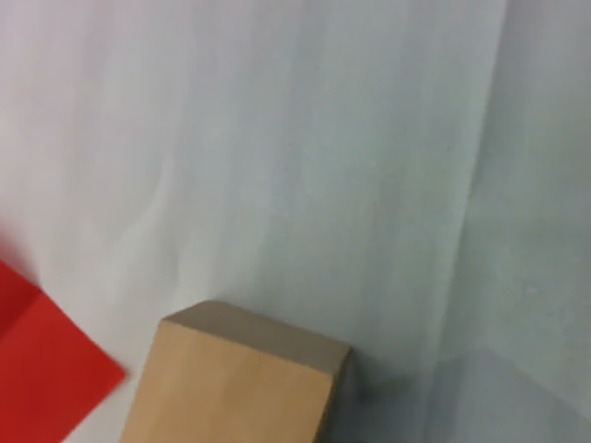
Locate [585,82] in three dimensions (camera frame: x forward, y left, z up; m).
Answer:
(0.281, -0.108, 0.052)

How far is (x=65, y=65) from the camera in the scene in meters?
0.304

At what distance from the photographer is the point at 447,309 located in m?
0.288

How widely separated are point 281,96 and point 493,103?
0.262 feet

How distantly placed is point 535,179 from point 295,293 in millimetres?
101

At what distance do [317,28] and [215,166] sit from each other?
0.065 m

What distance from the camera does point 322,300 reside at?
294mm

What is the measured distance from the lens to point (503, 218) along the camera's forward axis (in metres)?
0.285

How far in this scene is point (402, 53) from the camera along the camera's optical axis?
0.289 metres

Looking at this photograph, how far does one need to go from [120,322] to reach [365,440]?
105 mm

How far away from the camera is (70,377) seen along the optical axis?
0.305 m

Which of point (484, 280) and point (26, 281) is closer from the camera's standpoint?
point (484, 280)

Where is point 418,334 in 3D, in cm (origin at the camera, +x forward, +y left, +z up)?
(29.0, -4.7, -4.3)

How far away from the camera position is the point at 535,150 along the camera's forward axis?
284 millimetres

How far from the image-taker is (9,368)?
0.307 meters

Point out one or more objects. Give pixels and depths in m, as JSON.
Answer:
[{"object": "block", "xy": [229, 404], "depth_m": 0.218}]
